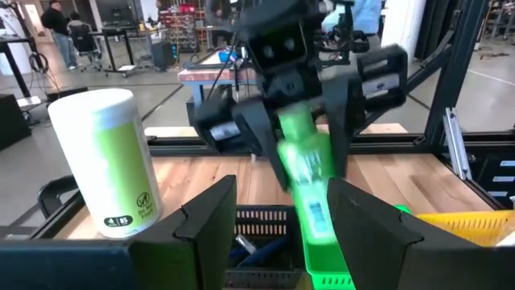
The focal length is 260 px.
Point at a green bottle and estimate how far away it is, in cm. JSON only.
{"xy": [304, 146], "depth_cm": 17.5}
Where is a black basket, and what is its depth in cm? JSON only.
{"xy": [267, 222], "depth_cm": 39.2}
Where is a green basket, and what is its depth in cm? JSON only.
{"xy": [319, 267], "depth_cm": 29.2}
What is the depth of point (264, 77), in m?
0.229
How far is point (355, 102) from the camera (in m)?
0.212
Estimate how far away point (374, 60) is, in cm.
20.5
